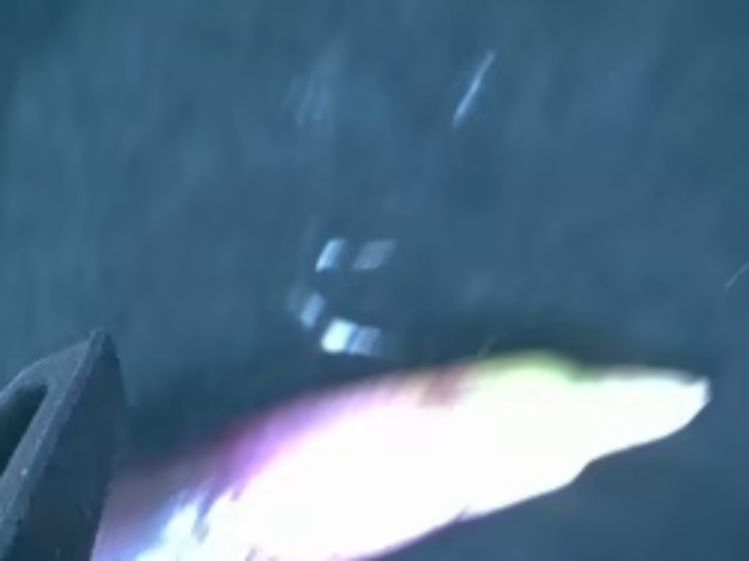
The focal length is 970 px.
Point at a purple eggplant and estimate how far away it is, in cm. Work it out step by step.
Pixel: (344, 478)
Edge pixels: (334, 389), (397, 547)
Size in pixels = sqrt((397 - 334)**2 + (547 - 389)**2) = 170 px
Real size ~ 3.5 cm
Depth = focal length * real size / size in pixels = 970 * 3.5 / 170 = 20.0 cm
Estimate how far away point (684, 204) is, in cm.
17.6
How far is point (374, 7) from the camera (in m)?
0.176
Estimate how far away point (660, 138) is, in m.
0.172
